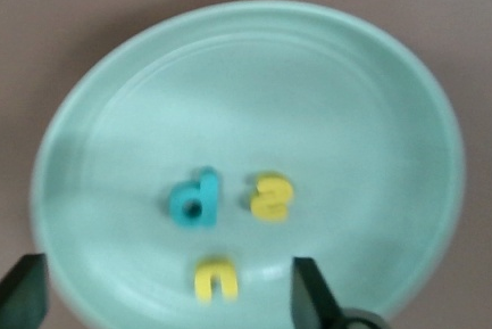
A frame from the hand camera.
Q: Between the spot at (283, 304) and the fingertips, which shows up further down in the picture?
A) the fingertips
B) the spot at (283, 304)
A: B
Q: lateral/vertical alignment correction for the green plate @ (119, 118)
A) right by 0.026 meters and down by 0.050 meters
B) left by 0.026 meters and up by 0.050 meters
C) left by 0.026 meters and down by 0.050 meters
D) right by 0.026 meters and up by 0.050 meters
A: B
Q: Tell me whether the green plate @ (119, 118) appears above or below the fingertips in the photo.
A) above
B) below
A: A
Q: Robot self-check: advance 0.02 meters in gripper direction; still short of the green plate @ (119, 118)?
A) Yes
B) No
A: A
